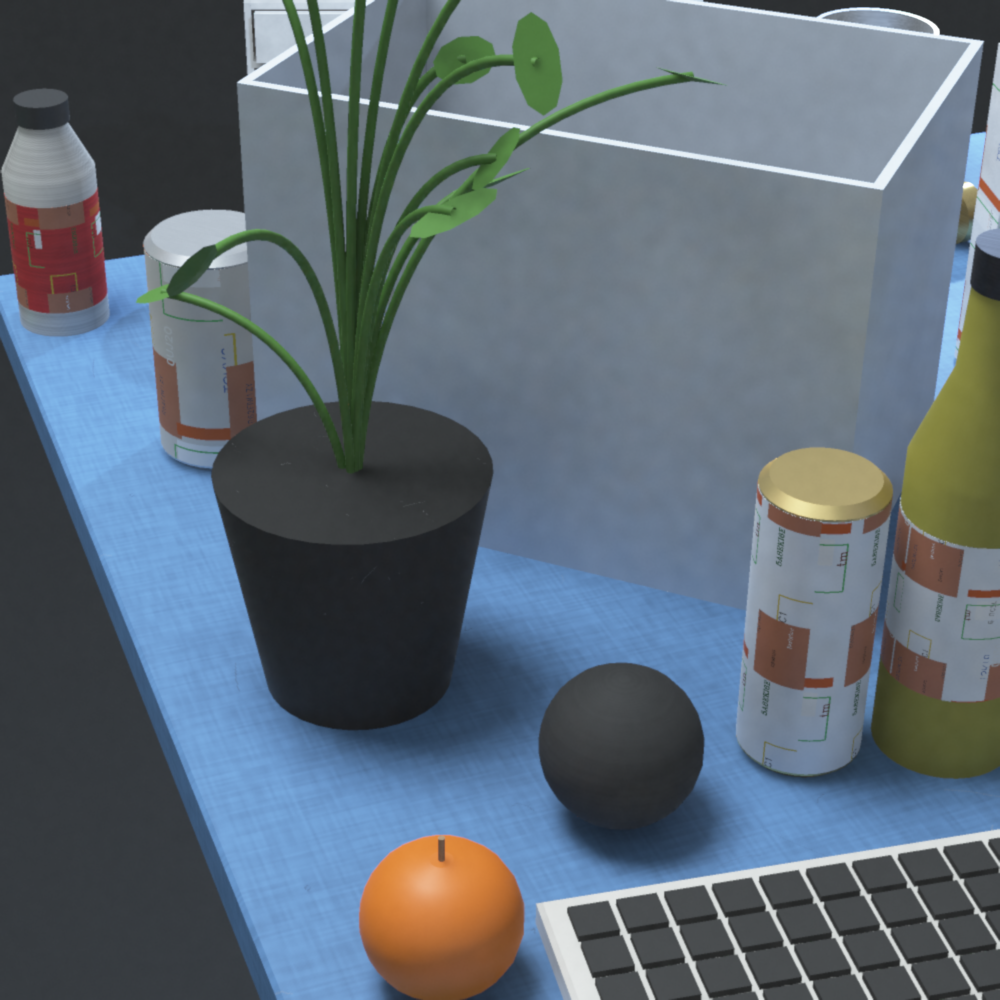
dist the ball seen at column 621, row 745 to the bottle seen at column 54, row 220? No need to be exact.
roughly 54 cm
If you measured straight from the can seen at column 200, row 339 to the surface at column 979, row 201 with a ruler, what would you get? No need to be exact.
roughly 44 cm
Distance from the surface at column 935, row 137 to the surface at column 926, row 525? No need to be exact.
About 21 cm.
Is the ball seen at column 621, row 745 at a shallower depth than the can seen at column 200, row 339?
yes
Can you tell me which is farther away, the surface at column 121, row 745 or the bottle seen at column 54, row 220?
Farther: the surface at column 121, row 745
What's the z-distance of the surface at column 853, row 663 from the camera? No need to be exact.
About 83 cm from the camera.
